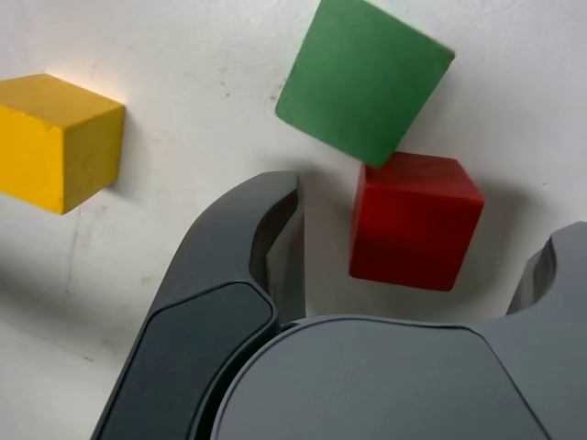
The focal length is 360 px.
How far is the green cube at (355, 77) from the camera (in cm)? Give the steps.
Physical size ≈ 3.9 cm
Edges: (300, 48), (419, 111)
Size in pixels = √((419 − 300)² + (111 − 48)²) = 135 px
Distance = focal length × physical size / size in pixels = 360 × 3.9 / 135 = 10.4 cm
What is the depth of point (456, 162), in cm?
14.0
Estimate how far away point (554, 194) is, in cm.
14.6
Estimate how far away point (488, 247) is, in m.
0.16
